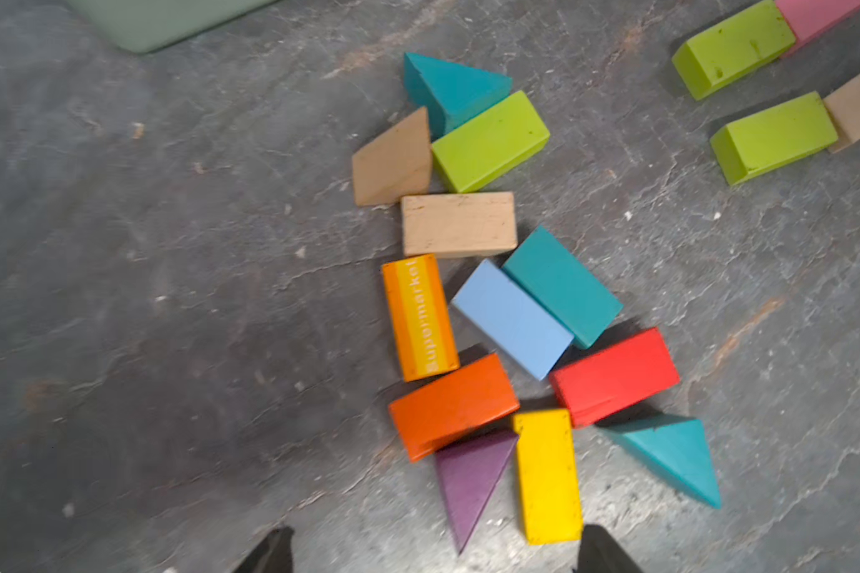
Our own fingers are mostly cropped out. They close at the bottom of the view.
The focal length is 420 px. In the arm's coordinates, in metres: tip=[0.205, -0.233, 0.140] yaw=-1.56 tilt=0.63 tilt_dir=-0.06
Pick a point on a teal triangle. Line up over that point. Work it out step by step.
Teal triangle: pixel (666, 441)
Going straight down, the gripper lands at: (419, 467)
Offset right in the picture ≈ 0.116 m
Offset up in the picture ≈ 0.015 m
Picture right, in the arm's axes = (cos(yaw), sin(yaw)) = (cos(-1.56), sin(-1.56)) = (0.011, -1.000)
Picture up, in the arm's axes = (-sin(yaw), cos(yaw)) = (1.000, 0.011)
Move = offset right × picture right + offset up × picture up = 0.116 × (0.011, -1.000) + 0.015 × (1.000, 0.011) = (0.016, -0.116) m
Goal = tip + move = (0.205, -0.233) + (0.016, -0.116) = (0.221, -0.349) m
Length of the move = √(0.016² + (-0.116)²) = 0.117 m
Already lined up (within 0.02 m)? 0.117 ≥ 0.02, so no
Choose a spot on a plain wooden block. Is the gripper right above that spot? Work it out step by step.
Plain wooden block: pixel (453, 226)
Going straight down, the gripper lands at: (419, 467)
Offset right in the picture ≈ 0.017 m
Offset up in the picture ≈ 0.117 m
Picture right, in the arm's axes = (cos(yaw), sin(yaw)) = (cos(-1.56), sin(-1.56)) = (0.011, -1.000)
Picture up, in the arm's axes = (-sin(yaw), cos(yaw)) = (1.000, 0.011)
Move = offset right × picture right + offset up × picture up = 0.017 × (0.011, -1.000) + 0.117 × (1.000, 0.011) = (0.117, -0.016) m
Goal = tip + move = (0.205, -0.233) + (0.117, -0.016) = (0.322, -0.249) m
Length of the move = √(0.117² + (-0.016)²) = 0.118 m
Lined up (within 0.02 m)? 0.118 ≥ 0.02, so no
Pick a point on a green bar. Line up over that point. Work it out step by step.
Green bar: pixel (749, 39)
Going straight down, the gripper lands at: (419, 467)
Offset right in the picture ≈ 0.187 m
Offset up in the picture ≈ 0.223 m
Picture right, in the arm's axes = (cos(yaw), sin(yaw)) = (cos(-1.56), sin(-1.56)) = (0.011, -1.000)
Picture up, in the arm's axes = (-sin(yaw), cos(yaw)) = (1.000, 0.011)
Move = offset right × picture right + offset up × picture up = 0.187 × (0.011, -1.000) + 0.223 × (1.000, 0.011) = (0.225, -0.185) m
Goal = tip + move = (0.205, -0.233) + (0.225, -0.185) = (0.430, -0.418) m
Length of the move = √(0.225² + (-0.185)²) = 0.291 m
Already lined up (within 0.02 m)? 0.291 ≥ 0.02, so no
